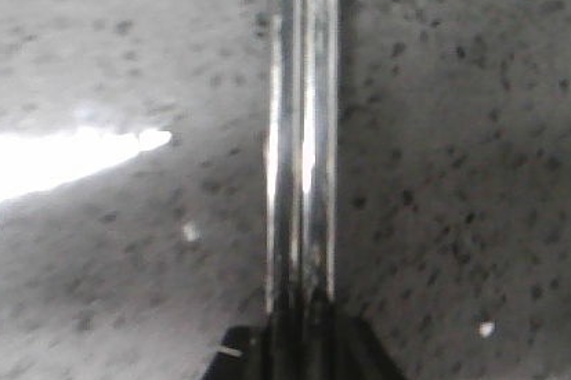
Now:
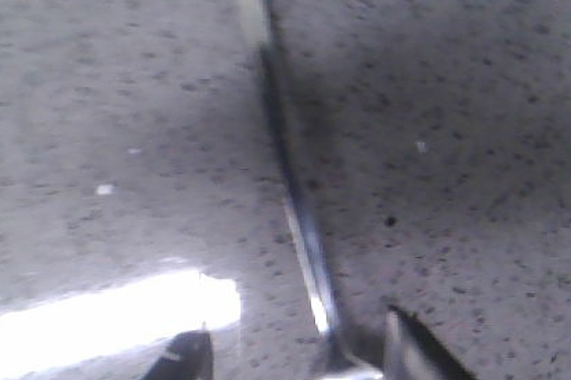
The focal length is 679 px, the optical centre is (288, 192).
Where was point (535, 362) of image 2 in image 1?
out of view
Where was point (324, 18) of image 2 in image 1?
out of view
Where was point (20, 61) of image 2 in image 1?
out of view
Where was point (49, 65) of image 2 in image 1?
out of view
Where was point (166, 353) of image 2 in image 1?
on the gripper
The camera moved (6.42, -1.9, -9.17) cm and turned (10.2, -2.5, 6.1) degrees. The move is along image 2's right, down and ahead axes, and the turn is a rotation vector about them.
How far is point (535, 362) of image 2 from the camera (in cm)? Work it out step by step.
In image 1: out of view, so can't triangulate
Estimated depth ≈ 21.5 cm
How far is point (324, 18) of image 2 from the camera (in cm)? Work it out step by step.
In image 1: out of view, so can't triangulate
Estimated depth ≈ 20.1 cm
